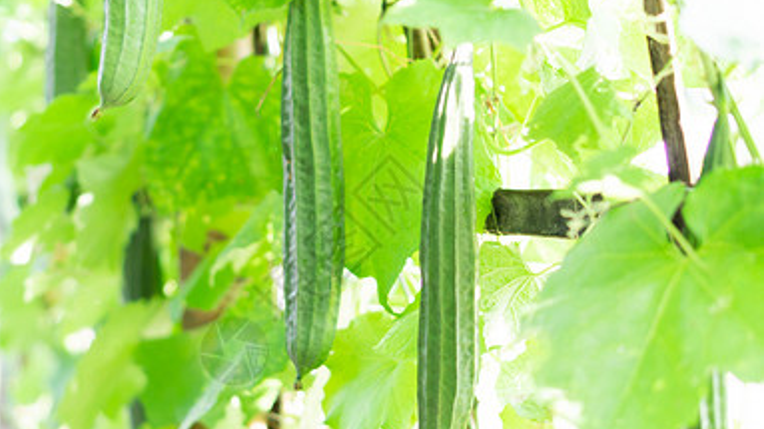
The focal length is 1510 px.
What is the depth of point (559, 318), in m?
0.95
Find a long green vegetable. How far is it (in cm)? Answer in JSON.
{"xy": [447, 276], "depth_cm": 110.2}
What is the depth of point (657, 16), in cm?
103.0
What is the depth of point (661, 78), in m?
1.02
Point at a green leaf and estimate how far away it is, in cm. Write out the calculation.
Pixel: (385, 168)
Opposite edges: (382, 300), (399, 70)
Span in the image = √((399 − 382)² + (300 − 70)²) = 231 px
True span ≈ 19.7 cm
Depth = focal length × true span / span in the image = 1510 × 19.7 / 231 = 128.8 cm
